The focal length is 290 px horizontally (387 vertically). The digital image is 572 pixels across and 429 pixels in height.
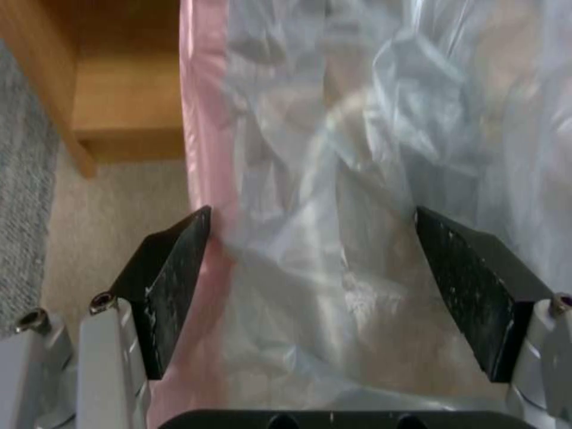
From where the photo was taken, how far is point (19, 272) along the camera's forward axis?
0.310m

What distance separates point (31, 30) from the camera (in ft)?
0.788

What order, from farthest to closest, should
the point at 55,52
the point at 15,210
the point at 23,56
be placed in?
the point at 15,210 → the point at 55,52 → the point at 23,56

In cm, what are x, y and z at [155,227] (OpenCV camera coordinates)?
(-16.0, 1.2, 35.4)

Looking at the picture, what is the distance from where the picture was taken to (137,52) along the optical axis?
34.8 centimetres

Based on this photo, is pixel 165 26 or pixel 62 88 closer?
pixel 62 88

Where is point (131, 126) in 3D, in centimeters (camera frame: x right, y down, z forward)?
(-16.8, -7.2, 31.5)

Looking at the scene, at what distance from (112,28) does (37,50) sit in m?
0.125

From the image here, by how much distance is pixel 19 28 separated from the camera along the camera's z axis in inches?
8.78

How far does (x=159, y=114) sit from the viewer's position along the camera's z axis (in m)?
0.327

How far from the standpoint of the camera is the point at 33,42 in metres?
0.240

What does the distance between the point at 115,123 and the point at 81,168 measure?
75 millimetres

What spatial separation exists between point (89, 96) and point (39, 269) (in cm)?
15.2

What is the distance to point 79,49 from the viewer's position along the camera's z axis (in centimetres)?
33.0

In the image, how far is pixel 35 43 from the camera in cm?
24.3

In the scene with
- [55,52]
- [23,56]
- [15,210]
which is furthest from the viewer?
[15,210]

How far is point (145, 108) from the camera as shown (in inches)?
12.84

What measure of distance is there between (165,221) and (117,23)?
192 millimetres

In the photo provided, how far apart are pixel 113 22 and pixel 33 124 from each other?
14.2 centimetres

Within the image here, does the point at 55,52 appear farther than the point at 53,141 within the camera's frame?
No

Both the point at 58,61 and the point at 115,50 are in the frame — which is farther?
the point at 115,50

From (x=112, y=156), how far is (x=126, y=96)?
64 mm

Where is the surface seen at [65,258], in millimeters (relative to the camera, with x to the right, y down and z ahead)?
(-247, 37, 322)
